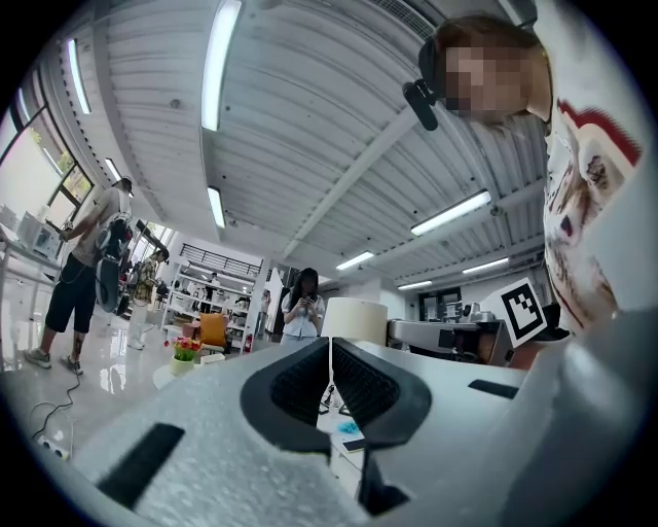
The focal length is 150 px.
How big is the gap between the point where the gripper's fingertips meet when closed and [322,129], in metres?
2.05

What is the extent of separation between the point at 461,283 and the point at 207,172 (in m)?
7.70

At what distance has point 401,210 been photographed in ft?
8.09

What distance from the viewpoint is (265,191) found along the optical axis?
2418mm

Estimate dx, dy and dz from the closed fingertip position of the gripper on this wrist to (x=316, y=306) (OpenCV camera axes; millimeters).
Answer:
(-159, 401, 1502)

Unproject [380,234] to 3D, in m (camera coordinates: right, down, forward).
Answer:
(1.081, -0.629, 3.198)

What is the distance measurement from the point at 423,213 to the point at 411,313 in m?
4.60

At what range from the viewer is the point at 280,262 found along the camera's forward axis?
16.190 ft

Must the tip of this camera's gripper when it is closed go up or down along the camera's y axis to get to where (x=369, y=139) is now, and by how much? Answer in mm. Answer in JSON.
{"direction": "up", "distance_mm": 1477}

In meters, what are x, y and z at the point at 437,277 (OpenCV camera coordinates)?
(3.561, 0.461, 4.561)

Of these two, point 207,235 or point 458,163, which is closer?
point 458,163

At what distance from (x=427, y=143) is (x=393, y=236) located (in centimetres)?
202.6

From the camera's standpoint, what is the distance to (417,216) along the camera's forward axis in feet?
8.30

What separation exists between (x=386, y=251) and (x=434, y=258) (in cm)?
149.1

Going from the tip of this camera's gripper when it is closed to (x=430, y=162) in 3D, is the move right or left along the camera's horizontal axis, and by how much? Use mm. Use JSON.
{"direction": "right", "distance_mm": 1260}

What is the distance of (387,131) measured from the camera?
1305mm

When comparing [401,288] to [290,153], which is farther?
[401,288]

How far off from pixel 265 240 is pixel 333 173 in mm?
2836

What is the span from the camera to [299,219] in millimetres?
3080

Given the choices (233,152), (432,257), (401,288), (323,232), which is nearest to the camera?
(233,152)

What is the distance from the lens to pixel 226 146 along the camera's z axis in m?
1.59

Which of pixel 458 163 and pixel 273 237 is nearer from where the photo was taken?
pixel 458 163

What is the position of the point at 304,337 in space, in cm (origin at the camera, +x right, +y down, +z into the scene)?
(-25.0, 72.3, 143.0)

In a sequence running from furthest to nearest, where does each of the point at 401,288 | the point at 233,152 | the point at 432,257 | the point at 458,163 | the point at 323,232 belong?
the point at 401,288, the point at 432,257, the point at 323,232, the point at 233,152, the point at 458,163

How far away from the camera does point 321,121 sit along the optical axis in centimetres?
134.3

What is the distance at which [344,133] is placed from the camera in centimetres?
144.5

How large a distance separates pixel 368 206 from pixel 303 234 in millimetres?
1475
